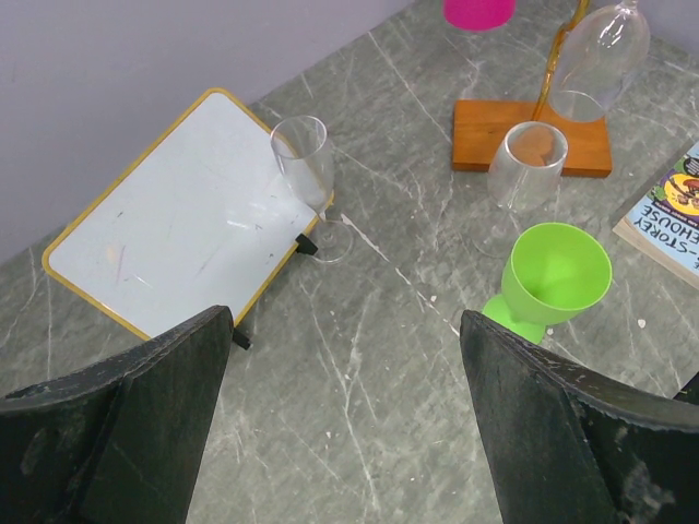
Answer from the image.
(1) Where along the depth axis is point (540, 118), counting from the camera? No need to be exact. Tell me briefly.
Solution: 62 centimetres or so.
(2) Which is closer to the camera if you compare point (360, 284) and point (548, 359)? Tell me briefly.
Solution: Point (548, 359), by the look of it.
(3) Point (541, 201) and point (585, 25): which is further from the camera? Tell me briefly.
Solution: Probably point (541, 201).
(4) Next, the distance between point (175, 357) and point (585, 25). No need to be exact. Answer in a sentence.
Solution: It's about 43 centimetres.
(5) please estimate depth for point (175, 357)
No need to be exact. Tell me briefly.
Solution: 10 centimetres.
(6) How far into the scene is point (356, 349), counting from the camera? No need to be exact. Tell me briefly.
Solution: About 52 centimetres from the camera.
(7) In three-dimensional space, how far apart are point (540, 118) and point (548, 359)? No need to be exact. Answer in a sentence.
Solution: That's roughly 62 centimetres.
